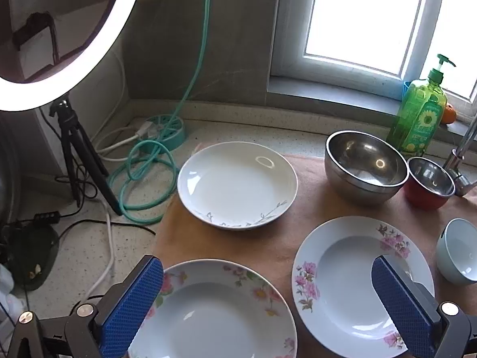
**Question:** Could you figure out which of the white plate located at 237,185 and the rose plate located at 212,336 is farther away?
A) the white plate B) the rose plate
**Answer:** A) the white plate

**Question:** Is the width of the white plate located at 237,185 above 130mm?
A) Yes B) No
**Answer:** A) Yes

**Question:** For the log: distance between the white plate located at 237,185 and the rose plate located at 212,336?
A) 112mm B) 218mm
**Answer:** B) 218mm

